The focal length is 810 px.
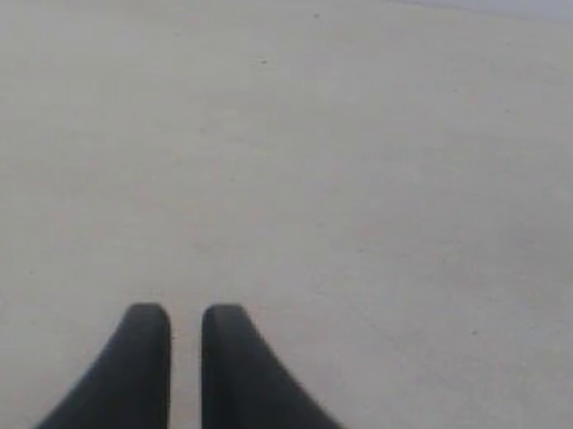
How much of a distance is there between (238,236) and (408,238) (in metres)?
0.089

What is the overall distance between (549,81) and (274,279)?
32.1 cm

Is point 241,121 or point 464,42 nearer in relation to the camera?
point 241,121

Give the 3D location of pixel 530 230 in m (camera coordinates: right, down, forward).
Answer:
(0.129, 0.008, 0.453)

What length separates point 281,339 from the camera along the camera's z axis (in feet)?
1.150

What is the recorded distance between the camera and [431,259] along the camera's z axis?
1.361 feet

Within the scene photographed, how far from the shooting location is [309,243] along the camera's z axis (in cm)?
40.4

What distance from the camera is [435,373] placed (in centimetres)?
35.6

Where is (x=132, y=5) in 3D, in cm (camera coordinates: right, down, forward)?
(-10.9, -14.9, 56.7)

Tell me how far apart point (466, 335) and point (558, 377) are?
0.040m

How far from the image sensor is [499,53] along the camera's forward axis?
625mm

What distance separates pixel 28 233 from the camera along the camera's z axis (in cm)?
36.5

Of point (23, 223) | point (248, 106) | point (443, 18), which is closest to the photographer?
point (23, 223)

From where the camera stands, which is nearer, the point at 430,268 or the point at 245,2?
the point at 430,268

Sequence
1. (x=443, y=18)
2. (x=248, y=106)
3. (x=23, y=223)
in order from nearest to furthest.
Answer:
(x=23, y=223) → (x=248, y=106) → (x=443, y=18)

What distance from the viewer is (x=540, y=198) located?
47.9 cm

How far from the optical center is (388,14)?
25.34 inches

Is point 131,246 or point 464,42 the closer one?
point 131,246

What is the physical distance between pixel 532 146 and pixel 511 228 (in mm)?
96

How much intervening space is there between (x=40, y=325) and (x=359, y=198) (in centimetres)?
18.9

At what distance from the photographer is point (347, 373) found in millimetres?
344

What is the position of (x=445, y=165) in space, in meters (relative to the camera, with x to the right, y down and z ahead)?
(0.091, -0.029, 0.486)

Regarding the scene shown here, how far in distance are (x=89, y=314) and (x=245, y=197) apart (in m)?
0.116
